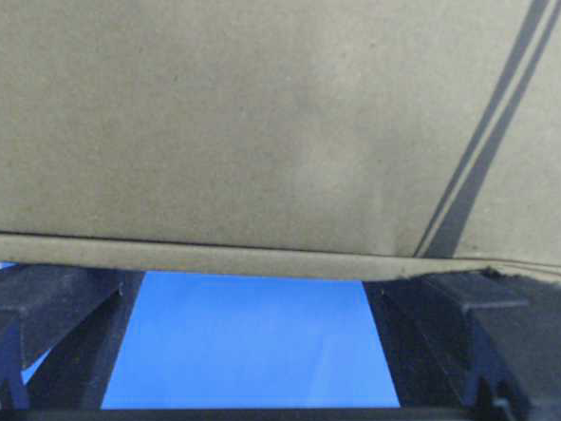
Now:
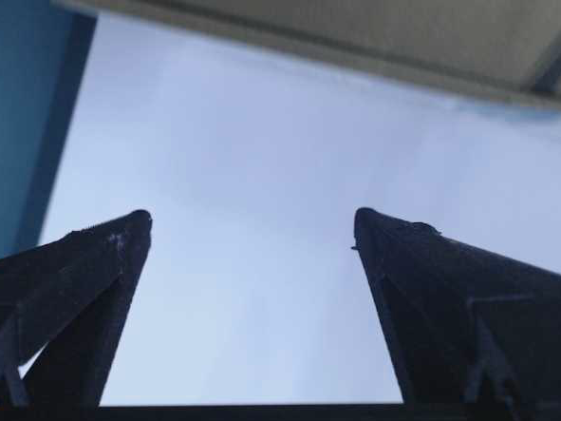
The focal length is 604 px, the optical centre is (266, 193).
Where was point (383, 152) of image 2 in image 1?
out of view
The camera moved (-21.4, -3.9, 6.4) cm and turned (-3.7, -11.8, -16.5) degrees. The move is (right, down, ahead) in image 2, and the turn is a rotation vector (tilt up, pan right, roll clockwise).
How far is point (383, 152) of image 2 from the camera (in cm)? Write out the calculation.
Same point in image 1: out of view, so can't triangulate
Depth by eye ≈ 29.6 cm
